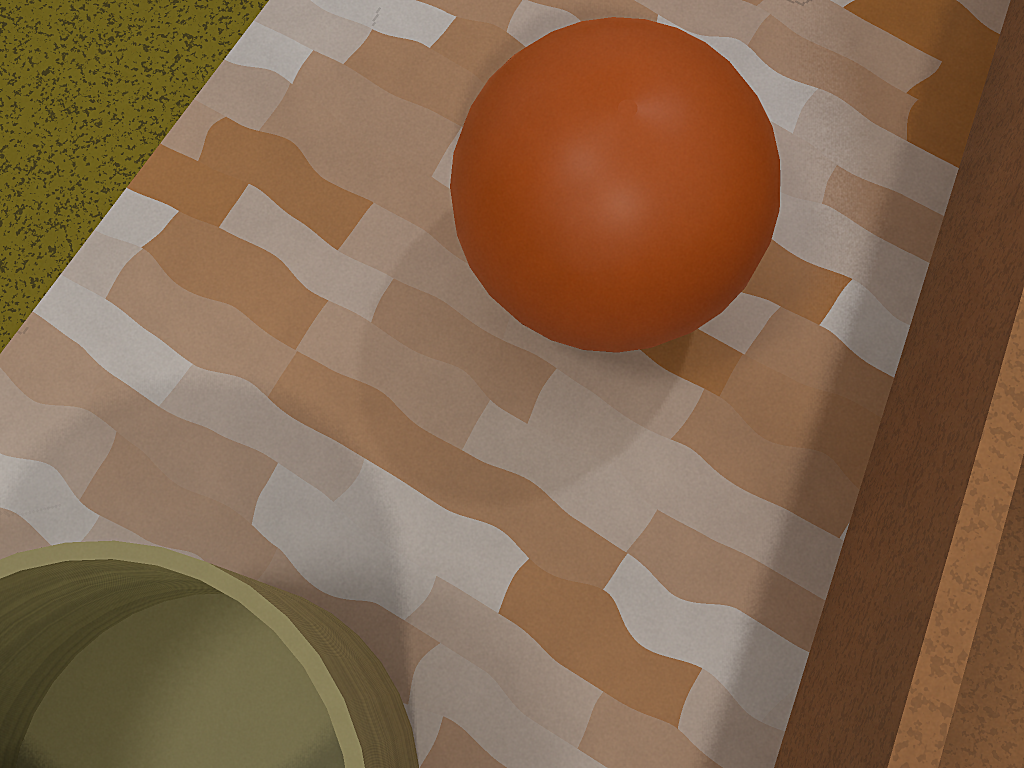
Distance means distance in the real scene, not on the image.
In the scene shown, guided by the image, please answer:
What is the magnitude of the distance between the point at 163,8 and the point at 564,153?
127.5 cm

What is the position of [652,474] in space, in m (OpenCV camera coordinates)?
(0.033, 0.021, 0.262)

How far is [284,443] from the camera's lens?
266 mm

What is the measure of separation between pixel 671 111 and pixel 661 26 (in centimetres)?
2.8

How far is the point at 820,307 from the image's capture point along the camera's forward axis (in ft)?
0.894

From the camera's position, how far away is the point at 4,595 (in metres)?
0.191

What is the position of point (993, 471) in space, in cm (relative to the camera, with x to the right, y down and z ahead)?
(8.0, 1.5, 18.6)

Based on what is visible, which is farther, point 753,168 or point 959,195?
point 959,195

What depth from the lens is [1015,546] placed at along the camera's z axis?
0.254m

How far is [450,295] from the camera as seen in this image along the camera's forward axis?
275 millimetres

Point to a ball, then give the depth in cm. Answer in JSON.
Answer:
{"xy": [615, 184], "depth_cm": 20.8}

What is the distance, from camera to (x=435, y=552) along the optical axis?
0.848 ft

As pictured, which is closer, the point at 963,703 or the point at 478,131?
the point at 478,131

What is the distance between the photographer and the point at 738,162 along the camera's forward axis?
0.704 feet

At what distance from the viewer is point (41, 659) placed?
23.4 cm

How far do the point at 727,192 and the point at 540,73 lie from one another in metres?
0.043

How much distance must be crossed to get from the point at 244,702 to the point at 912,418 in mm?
158

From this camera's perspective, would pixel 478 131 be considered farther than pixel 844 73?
No
